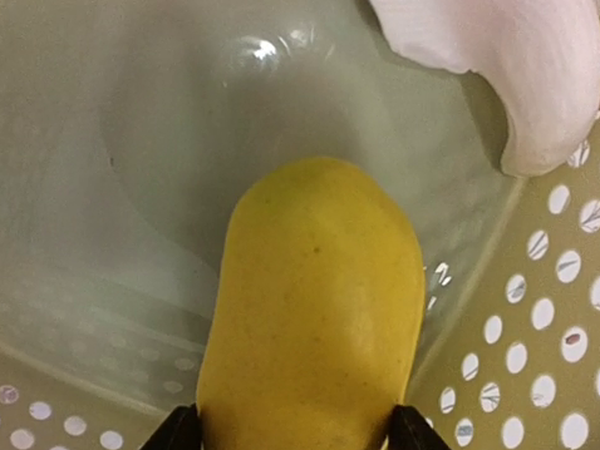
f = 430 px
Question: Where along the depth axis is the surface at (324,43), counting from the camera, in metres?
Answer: 0.114 m.

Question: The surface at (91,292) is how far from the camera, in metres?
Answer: 0.137 m.

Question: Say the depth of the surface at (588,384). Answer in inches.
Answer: 3.1 in.

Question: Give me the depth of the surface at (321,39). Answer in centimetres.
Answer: 11.4 cm.

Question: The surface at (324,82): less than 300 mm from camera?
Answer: Yep.

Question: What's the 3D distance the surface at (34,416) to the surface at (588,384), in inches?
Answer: 6.8 in.

